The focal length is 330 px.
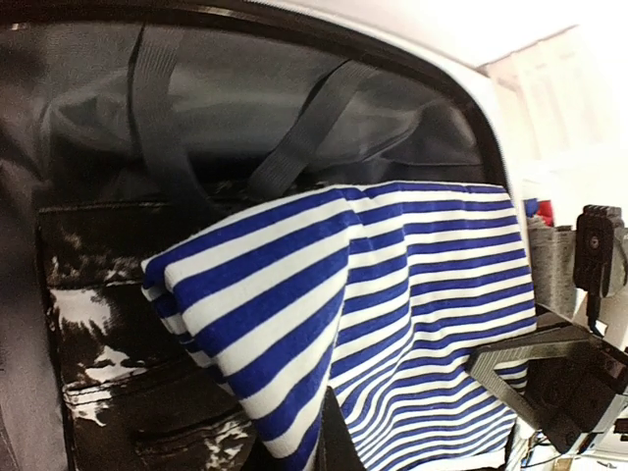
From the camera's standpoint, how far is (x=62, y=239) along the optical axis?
136 millimetres

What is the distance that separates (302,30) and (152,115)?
0.10 m

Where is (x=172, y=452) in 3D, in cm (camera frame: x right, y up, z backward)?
(-7.7, -13.0, -15.4)

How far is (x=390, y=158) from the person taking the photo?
31.0 cm

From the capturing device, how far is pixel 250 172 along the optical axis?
0.21 m

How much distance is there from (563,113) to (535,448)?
29.08 inches

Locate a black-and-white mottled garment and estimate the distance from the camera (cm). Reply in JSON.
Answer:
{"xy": [98, 324], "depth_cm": 14.4}

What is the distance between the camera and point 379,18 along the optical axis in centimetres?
39.4

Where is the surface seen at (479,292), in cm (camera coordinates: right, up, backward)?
(9.0, -3.2, -15.4)

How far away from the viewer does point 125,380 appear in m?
0.15

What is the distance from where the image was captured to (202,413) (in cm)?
17.1

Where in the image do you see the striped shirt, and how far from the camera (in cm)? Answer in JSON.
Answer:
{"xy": [392, 294], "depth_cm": 13.1}

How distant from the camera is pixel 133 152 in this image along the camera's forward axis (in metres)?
0.18

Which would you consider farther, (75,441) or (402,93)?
(402,93)

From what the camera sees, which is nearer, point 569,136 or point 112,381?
point 112,381

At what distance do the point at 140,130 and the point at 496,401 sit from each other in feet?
0.88

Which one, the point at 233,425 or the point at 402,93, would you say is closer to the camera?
the point at 233,425

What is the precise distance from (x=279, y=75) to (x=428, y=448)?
24.7 centimetres

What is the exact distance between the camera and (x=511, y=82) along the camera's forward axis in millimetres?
534
